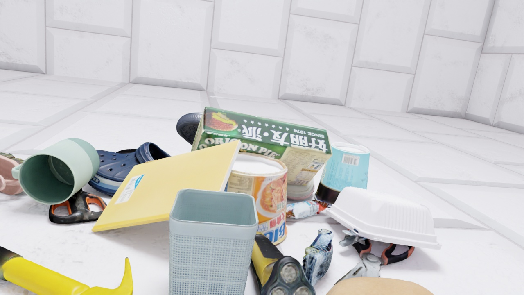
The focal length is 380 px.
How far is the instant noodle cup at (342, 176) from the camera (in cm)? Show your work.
Opposite edges: (333, 142), (333, 203)
True span ≈ 12.5 cm
Span in pixels = 203 − 142 = 61 px
Distance = focal length × true span ÷ span in pixels = 380 × 12.5 ÷ 61 = 77.9 cm
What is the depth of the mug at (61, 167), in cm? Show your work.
Opposite edges: (26, 194), (93, 147)
True span ≈ 13.1 cm
Span in pixels = √((93 − 26)² + (194 − 147)²) = 82 px
Distance = focal length × true span ÷ span in pixels = 380 × 13.1 ÷ 82 = 60.7 cm
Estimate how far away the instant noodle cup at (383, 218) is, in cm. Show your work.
Opposite edges: (326, 210), (436, 235)
True span ≈ 18.6 cm
Span in pixels = √((436 − 326)² + (235 − 210)²) = 113 px
Distance = focal length × true span ÷ span in pixels = 380 × 18.6 ÷ 113 = 62.5 cm
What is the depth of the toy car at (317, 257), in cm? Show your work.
Opposite edges: (326, 229), (312, 285)
True span ≈ 7.7 cm
Span in pixels = √((326 − 312)² + (285 − 229)²) = 58 px
Distance = focal length × true span ÷ span in pixels = 380 × 7.7 ÷ 58 = 50.4 cm
